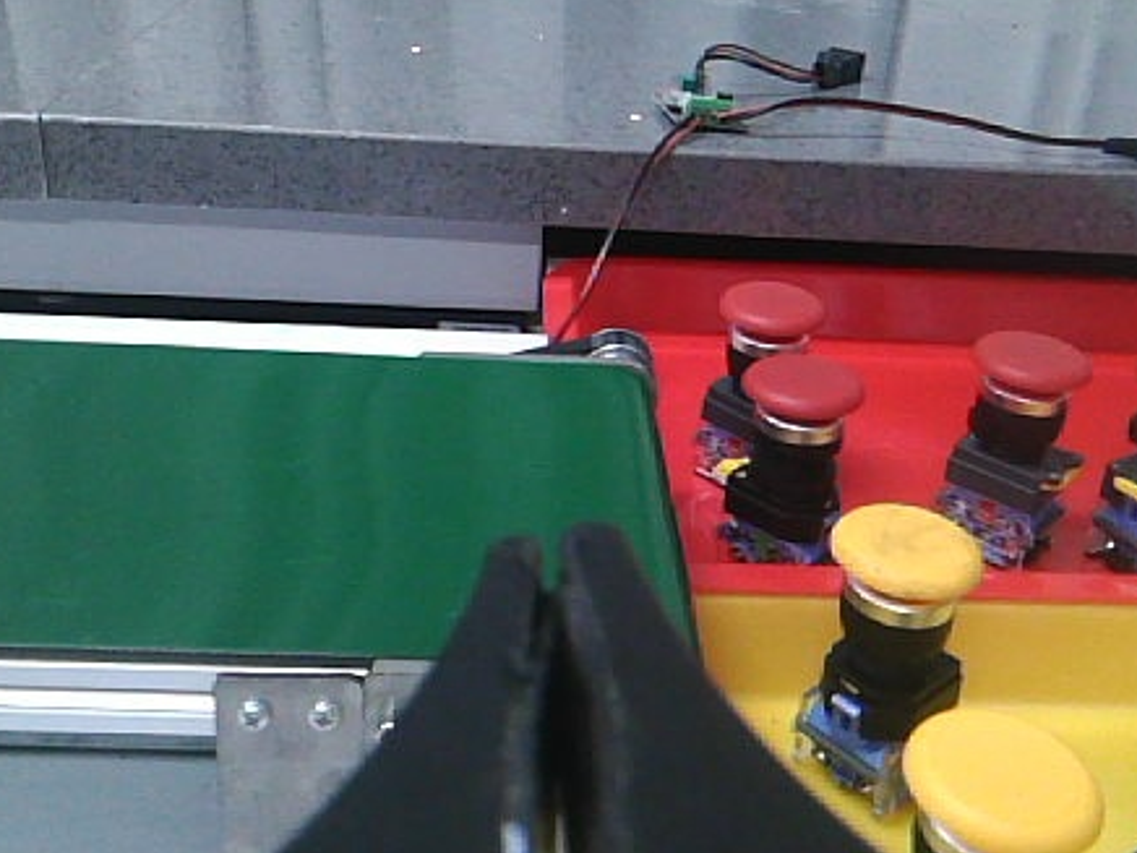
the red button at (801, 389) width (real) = 1.4in.
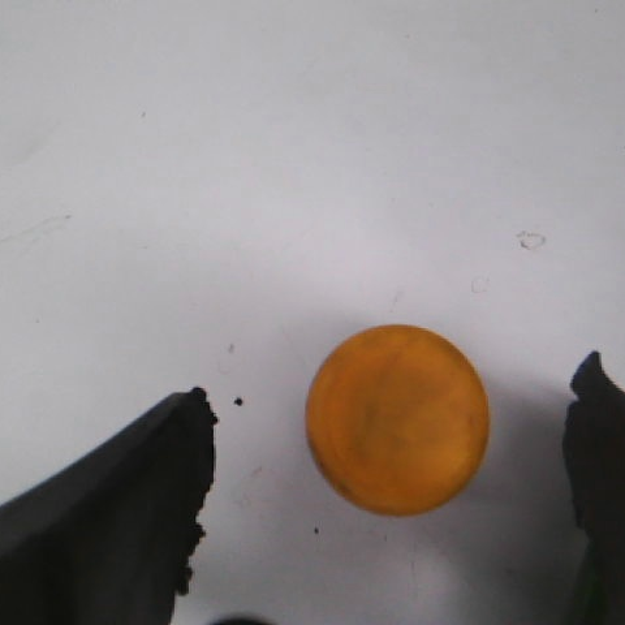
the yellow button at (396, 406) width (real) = 1.5in.
